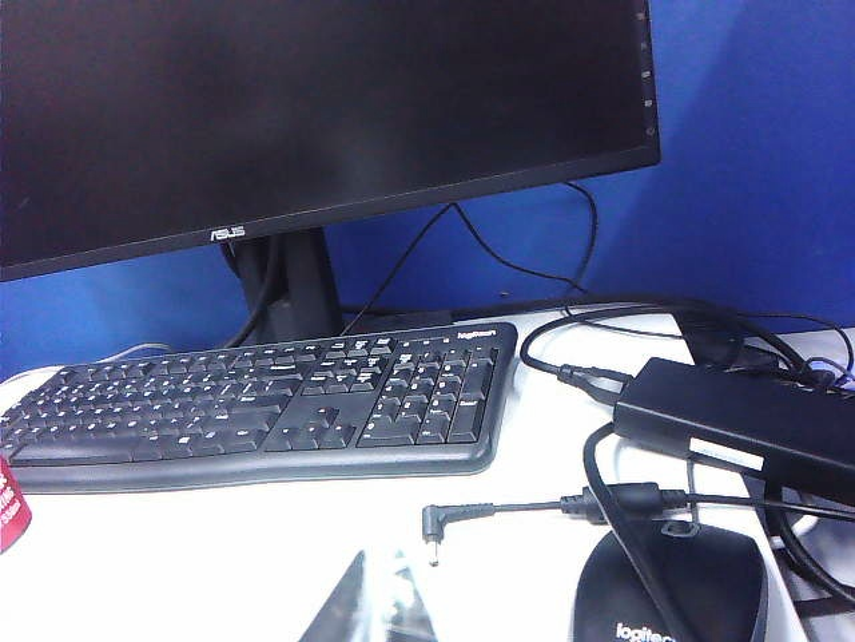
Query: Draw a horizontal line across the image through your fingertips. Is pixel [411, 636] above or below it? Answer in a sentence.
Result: In the image, pixel [411, 636] is below the fingertips.
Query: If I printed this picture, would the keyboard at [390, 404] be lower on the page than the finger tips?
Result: No.
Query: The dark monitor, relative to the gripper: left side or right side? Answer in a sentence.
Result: The lateral correction needed for the dark monitor is to the left.
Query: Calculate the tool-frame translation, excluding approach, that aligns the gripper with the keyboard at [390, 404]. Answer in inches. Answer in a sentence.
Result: In the tool frame, pointing the fingers straight at the keyboard at [390, 404] calls for a shift of 1.0 inches to the left and 6.9 inches down.
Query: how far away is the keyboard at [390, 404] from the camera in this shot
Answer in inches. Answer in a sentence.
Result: The range from the camera to the keyboard is 15.7 inches.
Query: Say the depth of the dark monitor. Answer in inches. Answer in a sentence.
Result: From the lens, the dark monitor is about 17.1 inches away.
